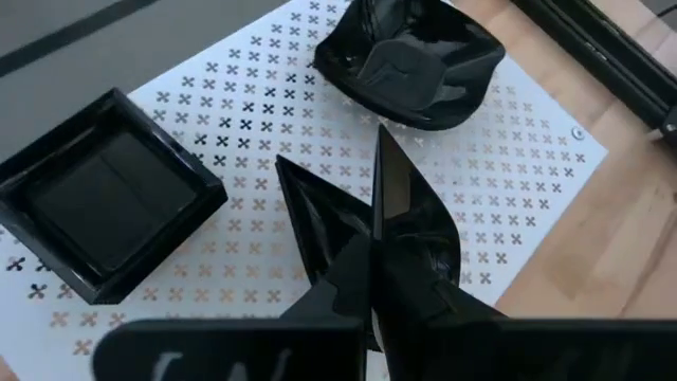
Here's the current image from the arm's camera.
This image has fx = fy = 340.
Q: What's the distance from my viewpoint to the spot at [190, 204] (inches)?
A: 5.5 inches
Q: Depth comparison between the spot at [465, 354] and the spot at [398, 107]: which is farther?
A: the spot at [398, 107]
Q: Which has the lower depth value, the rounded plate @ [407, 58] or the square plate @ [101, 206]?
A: the square plate
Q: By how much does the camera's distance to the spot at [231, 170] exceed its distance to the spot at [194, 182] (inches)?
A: 1.3 inches
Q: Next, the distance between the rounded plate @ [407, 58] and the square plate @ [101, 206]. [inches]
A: 6.5 inches
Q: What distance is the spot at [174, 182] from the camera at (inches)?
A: 5.7 inches
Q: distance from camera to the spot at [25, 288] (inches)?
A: 5.7 inches
